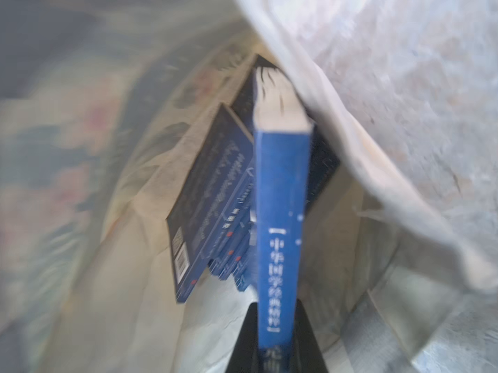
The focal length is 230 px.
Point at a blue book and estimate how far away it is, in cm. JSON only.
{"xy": [285, 157], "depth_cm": 5.3}
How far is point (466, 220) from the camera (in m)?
0.149
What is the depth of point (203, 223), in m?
0.233
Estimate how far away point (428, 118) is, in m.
0.181
